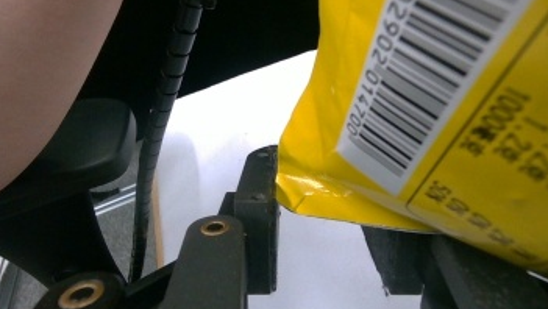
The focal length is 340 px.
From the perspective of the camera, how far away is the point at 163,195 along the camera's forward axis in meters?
0.278

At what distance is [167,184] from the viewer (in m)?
0.285

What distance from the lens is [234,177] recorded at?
0.272 m

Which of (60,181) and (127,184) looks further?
(127,184)

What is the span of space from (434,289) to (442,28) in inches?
2.17

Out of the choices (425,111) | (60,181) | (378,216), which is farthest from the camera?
(60,181)

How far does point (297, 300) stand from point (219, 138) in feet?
0.534

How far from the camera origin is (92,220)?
285mm

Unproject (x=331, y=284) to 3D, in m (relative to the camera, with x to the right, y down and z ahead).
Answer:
(0.034, 0.076, 0.196)

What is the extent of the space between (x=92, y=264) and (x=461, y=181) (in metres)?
0.340

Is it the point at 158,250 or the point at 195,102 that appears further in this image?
the point at 195,102

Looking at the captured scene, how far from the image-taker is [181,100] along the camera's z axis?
361 mm

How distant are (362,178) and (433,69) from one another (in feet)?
0.083

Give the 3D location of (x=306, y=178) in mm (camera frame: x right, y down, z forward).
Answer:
(8, 5, 76)

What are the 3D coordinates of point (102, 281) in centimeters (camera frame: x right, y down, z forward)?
(-3.1, 2.3, 6.2)

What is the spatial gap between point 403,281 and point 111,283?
6.5cm

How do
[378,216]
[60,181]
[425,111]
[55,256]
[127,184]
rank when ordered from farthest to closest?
[127,184]
[55,256]
[60,181]
[378,216]
[425,111]

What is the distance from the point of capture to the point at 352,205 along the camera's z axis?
7.2 cm

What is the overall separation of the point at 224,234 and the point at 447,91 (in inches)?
1.94

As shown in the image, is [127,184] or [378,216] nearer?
[378,216]

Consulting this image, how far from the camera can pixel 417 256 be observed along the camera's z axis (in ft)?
0.258

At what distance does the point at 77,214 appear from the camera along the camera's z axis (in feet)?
0.890

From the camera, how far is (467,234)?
58 millimetres
